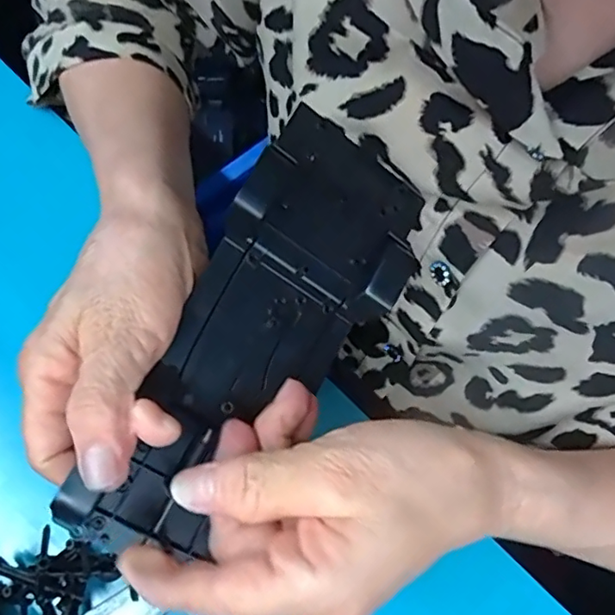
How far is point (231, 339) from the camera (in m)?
0.211
